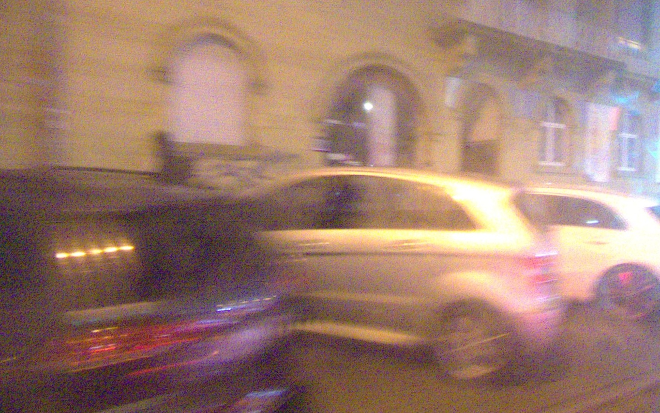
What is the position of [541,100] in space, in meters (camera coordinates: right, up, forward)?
(5.59, 2.67, 12.18)

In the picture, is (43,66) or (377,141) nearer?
(43,66)

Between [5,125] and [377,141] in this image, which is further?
[377,141]

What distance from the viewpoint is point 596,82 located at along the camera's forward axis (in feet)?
41.5

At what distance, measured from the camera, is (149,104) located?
26.7 feet

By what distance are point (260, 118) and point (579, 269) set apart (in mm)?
5954

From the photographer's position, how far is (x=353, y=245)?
3.90 meters

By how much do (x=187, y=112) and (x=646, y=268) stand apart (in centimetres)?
727

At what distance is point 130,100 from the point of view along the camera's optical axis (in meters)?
8.02

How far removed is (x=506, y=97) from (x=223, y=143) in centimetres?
709

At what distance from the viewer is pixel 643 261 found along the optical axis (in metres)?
4.92

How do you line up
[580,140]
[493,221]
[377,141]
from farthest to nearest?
1. [580,140]
2. [377,141]
3. [493,221]

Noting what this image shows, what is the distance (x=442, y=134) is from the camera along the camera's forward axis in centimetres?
1082

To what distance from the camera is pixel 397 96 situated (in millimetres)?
12386

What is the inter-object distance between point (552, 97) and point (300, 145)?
775 centimetres

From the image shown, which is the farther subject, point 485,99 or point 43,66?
point 485,99

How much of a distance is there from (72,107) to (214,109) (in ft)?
7.06

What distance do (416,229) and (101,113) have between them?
6.07 m

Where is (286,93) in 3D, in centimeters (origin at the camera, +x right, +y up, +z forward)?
(-81, 206, 916)

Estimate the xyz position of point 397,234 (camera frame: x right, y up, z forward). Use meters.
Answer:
(0.54, -0.21, 3.75)

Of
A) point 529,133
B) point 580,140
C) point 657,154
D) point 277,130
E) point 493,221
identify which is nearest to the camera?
point 493,221

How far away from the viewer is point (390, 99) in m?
12.8

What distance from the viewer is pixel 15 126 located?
7383 millimetres
